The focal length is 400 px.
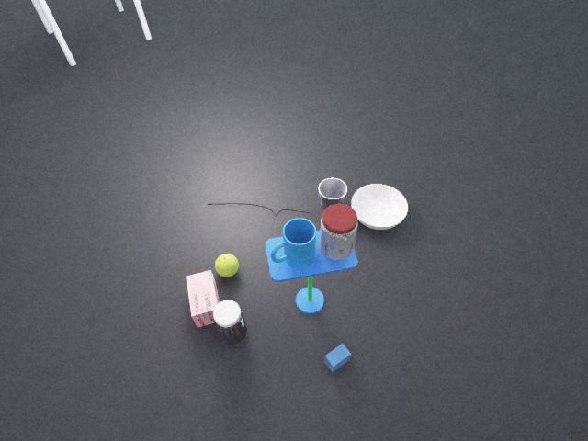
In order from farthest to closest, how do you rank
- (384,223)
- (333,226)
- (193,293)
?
(384,223)
(193,293)
(333,226)

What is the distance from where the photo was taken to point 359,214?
1.283m

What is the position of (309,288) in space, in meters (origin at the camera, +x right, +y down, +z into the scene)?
(0.039, 0.176, 1.045)

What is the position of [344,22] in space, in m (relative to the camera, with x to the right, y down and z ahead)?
(0.262, -1.017, 2.063)

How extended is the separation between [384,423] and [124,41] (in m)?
2.025

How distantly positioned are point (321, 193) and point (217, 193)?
1.210 ft

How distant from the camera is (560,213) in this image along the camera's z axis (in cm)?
128.0

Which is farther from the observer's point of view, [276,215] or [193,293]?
[276,215]

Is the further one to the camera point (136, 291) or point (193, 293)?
point (136, 291)

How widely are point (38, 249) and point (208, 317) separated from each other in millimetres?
624

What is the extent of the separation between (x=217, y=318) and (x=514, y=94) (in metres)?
1.505

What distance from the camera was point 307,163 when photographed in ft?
4.738

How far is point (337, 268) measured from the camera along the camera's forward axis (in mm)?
892

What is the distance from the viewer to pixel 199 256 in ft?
3.982

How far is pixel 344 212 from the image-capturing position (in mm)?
842

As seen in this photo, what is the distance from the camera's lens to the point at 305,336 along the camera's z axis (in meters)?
1.054

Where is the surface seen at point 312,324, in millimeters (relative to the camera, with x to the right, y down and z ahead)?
(50, 279, 1074)

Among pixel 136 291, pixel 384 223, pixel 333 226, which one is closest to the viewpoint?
pixel 333 226

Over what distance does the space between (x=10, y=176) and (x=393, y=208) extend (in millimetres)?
1351

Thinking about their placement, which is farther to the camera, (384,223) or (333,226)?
(384,223)

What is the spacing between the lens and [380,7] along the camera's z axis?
84.66 inches

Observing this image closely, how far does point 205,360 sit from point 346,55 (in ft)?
4.881

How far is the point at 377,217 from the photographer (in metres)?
1.284
